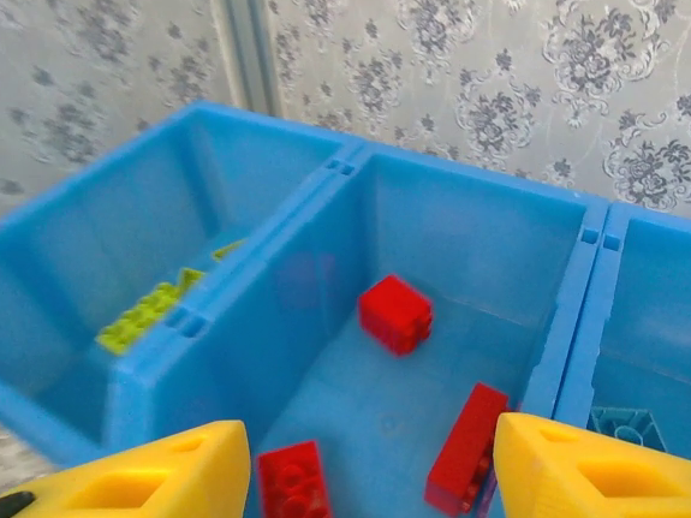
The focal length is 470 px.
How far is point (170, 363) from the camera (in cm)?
19.2
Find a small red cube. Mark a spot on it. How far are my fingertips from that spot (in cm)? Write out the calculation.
Where the fingertips would meet: at (371, 439), depth ≈ 9.3 cm
Small red cube: at (394, 314), depth ≈ 30.6 cm
Ahead = object depth - fingertip depth = 30.6 - 9.3 = 21.3 cm
Right of the fingertips ≈ 1.8 cm
Down from the fingertips ≈ -0.1 cm
Total distance = √(ahead² + right² + down²) = √(21.3² + 1.8² + (-0.1)²) = 21.4 cm
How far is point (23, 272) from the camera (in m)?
0.276
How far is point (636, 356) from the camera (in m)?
0.292
